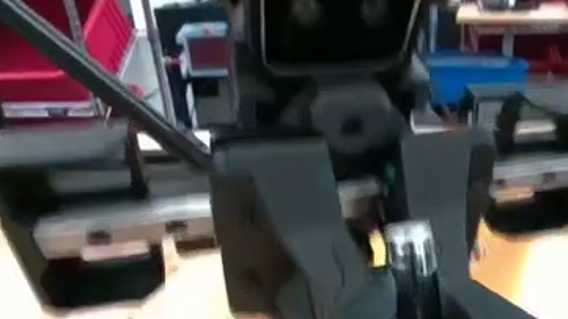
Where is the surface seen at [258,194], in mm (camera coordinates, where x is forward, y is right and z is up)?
(122, -5, -8)

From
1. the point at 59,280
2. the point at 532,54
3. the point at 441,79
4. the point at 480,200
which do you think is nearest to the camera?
the point at 480,200

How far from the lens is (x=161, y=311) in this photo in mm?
346

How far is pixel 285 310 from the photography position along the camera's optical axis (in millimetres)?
137

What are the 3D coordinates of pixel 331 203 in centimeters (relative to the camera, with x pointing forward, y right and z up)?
(12.2, 1.2, -1.1)

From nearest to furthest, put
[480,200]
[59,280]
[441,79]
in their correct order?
[480,200] < [59,280] < [441,79]

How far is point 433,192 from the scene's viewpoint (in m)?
0.12

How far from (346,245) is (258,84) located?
0.06m

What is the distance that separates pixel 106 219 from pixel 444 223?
9.0 cm

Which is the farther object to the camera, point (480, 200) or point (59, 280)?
point (59, 280)

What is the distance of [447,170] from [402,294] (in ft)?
0.15

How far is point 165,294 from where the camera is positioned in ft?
1.20

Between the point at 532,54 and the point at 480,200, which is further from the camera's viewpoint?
the point at 532,54

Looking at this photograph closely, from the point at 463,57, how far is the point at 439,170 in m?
2.42

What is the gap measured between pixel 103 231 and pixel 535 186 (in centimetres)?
13.2

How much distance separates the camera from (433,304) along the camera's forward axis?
9.3cm

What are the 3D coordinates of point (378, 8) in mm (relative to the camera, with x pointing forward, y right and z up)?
(142, 26, 42)

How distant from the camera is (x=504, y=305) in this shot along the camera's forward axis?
7.9cm

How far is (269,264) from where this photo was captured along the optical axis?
0.449 feet

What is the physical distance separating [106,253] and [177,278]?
231 millimetres

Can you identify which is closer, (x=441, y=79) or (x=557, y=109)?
(x=557, y=109)

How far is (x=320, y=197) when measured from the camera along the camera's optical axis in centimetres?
12.2

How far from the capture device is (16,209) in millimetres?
141
